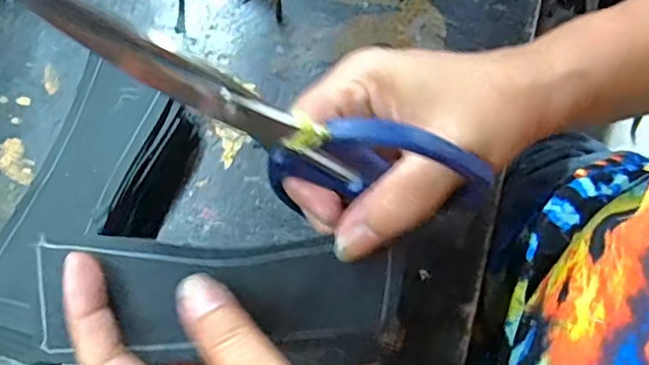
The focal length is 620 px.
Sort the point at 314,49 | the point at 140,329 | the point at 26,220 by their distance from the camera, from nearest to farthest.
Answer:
the point at 140,329 < the point at 26,220 < the point at 314,49

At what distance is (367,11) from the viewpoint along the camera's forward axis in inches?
15.40

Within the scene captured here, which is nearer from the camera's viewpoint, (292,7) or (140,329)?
(140,329)

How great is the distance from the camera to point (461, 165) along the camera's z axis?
9.70 inches

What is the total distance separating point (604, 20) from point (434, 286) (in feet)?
0.507

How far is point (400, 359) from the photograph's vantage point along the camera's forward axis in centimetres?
33.0

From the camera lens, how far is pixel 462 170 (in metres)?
0.248

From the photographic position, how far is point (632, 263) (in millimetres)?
267

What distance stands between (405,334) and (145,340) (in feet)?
0.477

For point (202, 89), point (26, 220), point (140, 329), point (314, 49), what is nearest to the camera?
point (202, 89)

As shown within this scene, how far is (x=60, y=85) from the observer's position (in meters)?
0.371

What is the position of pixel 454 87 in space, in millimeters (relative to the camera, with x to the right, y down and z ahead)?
(53, -39, 258)

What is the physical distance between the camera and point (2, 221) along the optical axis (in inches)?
13.58

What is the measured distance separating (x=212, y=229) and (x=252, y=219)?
0.93 inches

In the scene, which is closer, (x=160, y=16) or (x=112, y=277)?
(x=112, y=277)

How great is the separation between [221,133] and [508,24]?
18.8cm

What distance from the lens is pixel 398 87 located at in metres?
0.259

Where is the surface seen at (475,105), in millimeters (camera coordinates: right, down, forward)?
(61, -31, 259)

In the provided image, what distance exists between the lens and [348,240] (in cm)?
25.7

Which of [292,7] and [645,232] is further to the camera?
[292,7]

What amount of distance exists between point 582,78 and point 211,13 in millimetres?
222

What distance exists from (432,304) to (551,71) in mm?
136

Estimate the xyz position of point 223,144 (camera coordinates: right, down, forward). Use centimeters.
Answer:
(-6.0, -2.2, 36.4)
